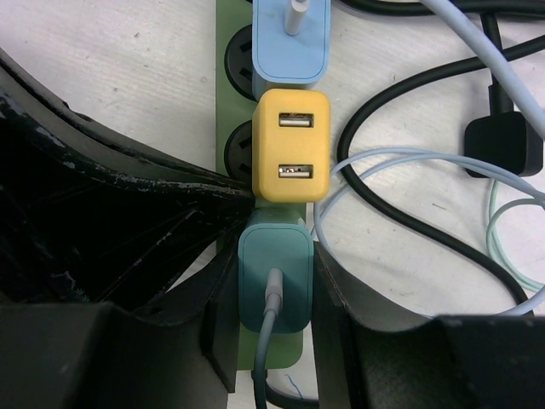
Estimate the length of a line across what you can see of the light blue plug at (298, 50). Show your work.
Real size ≈ 2.7 cm
Edges: (252, 50), (329, 50)
Size in pixels = 329 − 252 = 77 px
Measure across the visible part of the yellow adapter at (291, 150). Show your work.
Real size ≈ 4.0 cm
Edges: (291, 89), (291, 202)
Size in pixels = 202 − 89 = 113 px
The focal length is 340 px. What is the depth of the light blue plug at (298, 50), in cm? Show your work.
Depth = focal length × real size / size in pixels = 340 × 2.7 / 77 = 11.9 cm
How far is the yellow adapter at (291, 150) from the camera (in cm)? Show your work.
Depth = focal length × real size / size in pixels = 340 × 4.0 / 113 = 12.0 cm
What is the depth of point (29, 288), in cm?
7.8
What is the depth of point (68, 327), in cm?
3.3
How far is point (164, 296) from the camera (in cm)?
8.6
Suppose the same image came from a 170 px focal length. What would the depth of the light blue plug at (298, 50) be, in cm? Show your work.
Depth = focal length × real size / size in pixels = 170 × 2.7 / 77 = 6.0 cm
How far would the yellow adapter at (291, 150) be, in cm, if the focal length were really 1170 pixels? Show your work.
Depth = focal length × real size / size in pixels = 1170 × 4.0 / 113 = 41.4 cm
